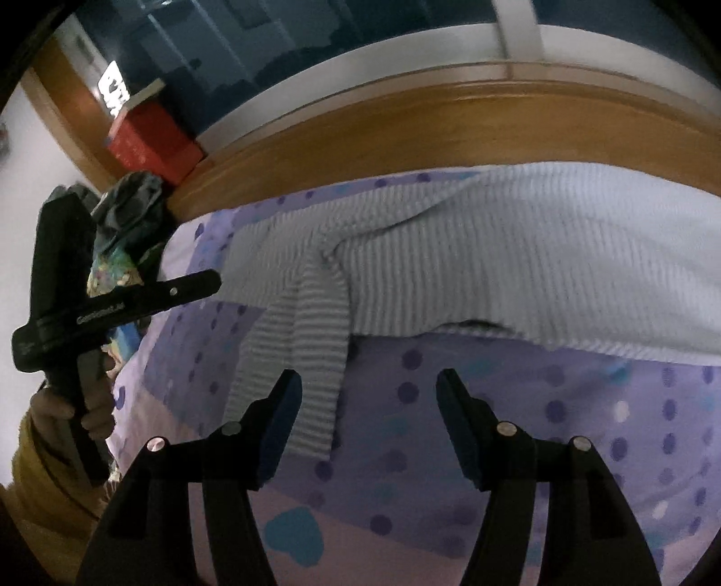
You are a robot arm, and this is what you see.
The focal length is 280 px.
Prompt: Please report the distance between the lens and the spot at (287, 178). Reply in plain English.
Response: The spot at (287, 178) sits about 26.1 centimeters away.

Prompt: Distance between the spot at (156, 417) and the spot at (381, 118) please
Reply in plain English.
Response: Roughly 36.8 centimeters in a straight line.

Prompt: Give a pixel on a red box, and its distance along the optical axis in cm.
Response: (153, 140), 33.2 centimeters

